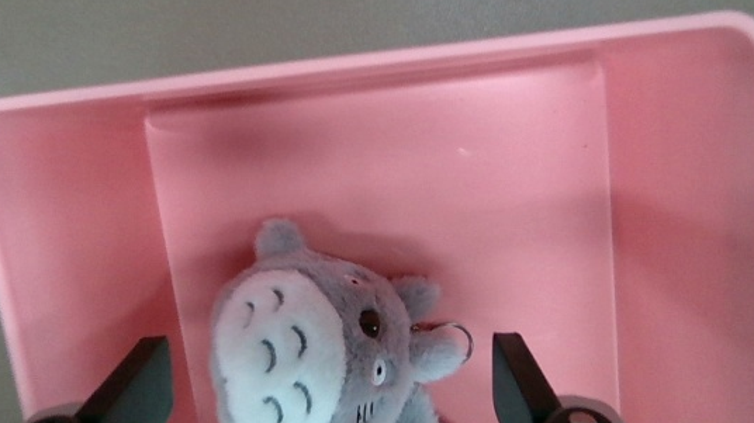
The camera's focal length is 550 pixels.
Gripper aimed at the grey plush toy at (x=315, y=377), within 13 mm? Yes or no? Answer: no
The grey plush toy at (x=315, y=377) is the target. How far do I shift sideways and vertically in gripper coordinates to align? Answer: 8 mm left; 29 mm down
